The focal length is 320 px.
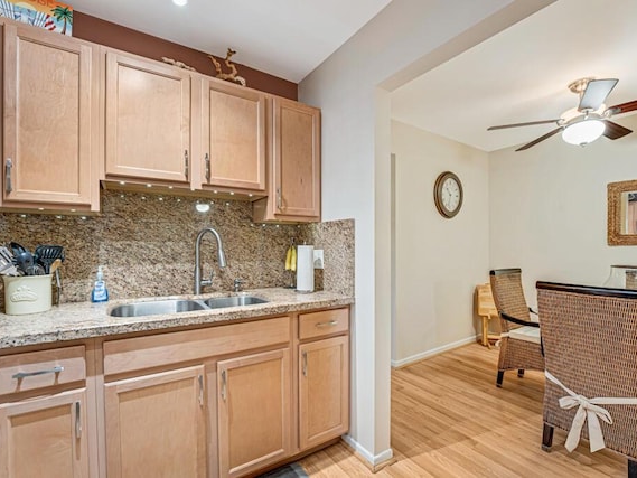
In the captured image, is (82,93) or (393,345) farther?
(393,345)

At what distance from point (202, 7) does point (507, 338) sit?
328 centimetres

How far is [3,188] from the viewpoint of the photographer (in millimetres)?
1418

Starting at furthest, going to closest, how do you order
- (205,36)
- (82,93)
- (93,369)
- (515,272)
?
(515,272) → (205,36) → (82,93) → (93,369)

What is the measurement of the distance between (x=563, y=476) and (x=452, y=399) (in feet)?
3.01

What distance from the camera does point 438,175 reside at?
3717 mm

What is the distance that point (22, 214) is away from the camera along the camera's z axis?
1.68 m

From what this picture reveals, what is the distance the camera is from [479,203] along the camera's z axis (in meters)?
4.25

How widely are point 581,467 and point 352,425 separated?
133 cm

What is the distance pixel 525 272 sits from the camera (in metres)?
3.96

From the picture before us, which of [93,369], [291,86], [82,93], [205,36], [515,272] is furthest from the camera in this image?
[515,272]

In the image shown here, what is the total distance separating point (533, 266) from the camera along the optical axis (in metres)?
3.89

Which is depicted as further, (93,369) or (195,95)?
(195,95)

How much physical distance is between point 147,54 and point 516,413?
140 inches

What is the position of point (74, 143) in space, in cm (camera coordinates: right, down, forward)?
(-117, -46, 155)

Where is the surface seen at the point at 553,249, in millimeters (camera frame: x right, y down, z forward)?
(2753, 118, 3689)

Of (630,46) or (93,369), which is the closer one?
(93,369)

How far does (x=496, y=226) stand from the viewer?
4.27 meters

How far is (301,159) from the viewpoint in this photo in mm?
2203

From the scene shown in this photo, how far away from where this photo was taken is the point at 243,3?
171 centimetres

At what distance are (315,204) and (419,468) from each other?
5.67 ft

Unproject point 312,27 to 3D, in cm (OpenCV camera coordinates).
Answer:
(-3, -126, 190)

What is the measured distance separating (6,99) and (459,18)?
2.00m
